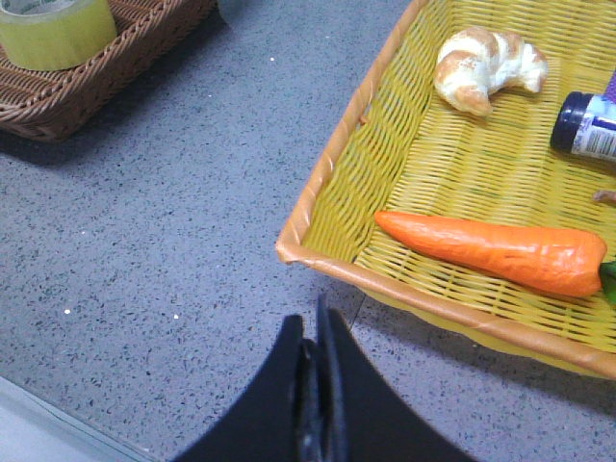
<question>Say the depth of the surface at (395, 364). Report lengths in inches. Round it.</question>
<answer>12 inches</answer>
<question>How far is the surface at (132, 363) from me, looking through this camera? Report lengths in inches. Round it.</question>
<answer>12 inches</answer>
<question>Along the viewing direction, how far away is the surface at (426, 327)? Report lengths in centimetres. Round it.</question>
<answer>31 centimetres</answer>
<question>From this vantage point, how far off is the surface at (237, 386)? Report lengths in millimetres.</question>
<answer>288 millimetres</answer>
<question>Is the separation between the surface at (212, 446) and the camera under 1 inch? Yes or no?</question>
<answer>no</answer>
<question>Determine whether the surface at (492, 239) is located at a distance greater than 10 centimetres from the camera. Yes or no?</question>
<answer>yes</answer>
